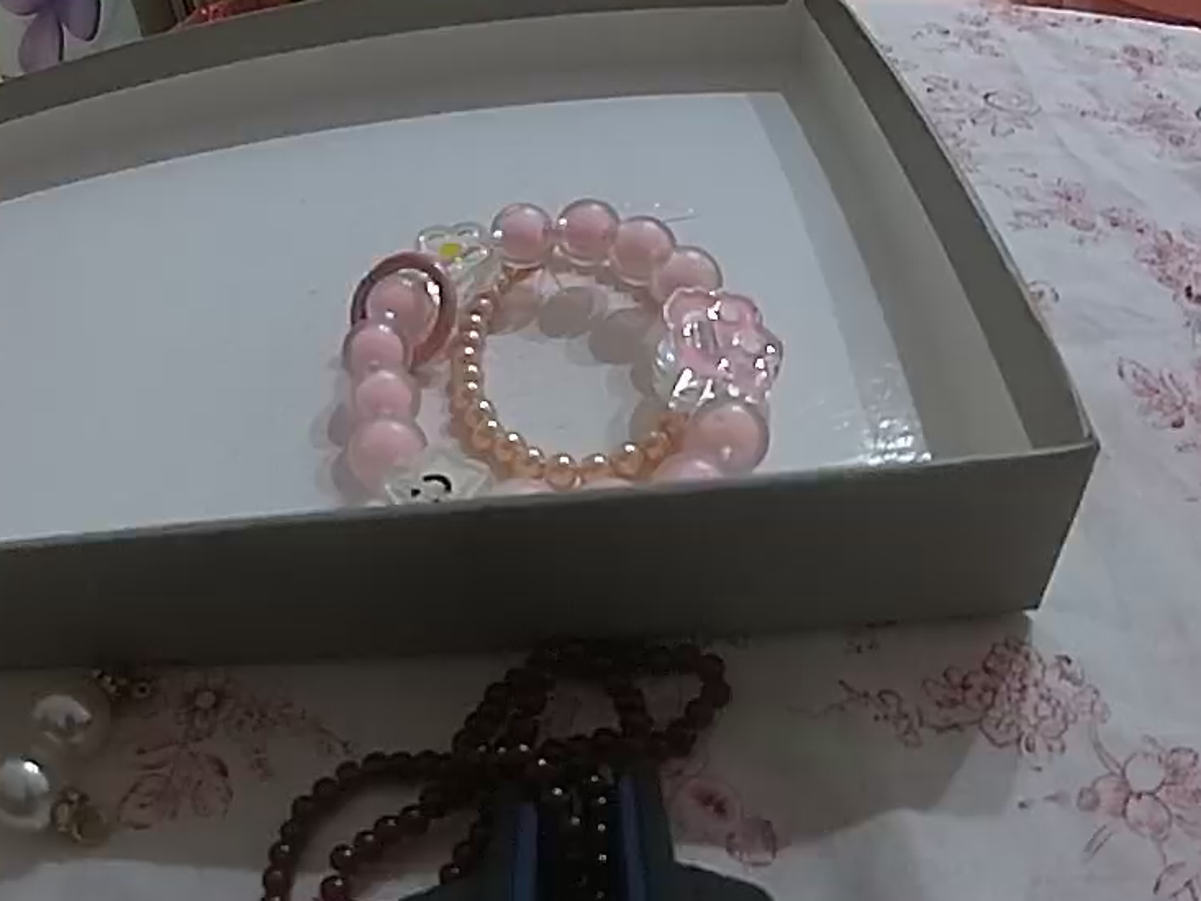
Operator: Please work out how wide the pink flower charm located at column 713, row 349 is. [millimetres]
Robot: 22mm
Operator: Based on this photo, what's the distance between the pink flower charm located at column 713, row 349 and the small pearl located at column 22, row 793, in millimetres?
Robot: 132mm
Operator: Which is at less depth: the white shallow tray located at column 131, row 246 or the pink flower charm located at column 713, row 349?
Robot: the pink flower charm
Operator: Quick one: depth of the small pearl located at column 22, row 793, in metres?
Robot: 0.129m
